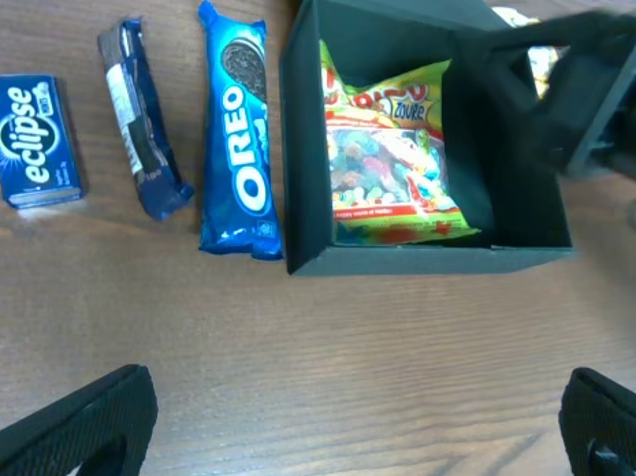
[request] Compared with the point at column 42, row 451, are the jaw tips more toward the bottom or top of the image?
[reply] top
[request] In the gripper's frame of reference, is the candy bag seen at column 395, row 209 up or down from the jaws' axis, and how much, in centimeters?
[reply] 6.3 centimeters down
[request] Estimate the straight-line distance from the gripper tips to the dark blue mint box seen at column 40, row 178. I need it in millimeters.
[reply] ~250 millimeters
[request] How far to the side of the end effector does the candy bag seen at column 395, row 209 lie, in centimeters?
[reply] 3.2 centimeters right
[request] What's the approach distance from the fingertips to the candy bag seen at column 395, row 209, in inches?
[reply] ~9.6 inches
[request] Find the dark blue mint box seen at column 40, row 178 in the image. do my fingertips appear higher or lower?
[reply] lower
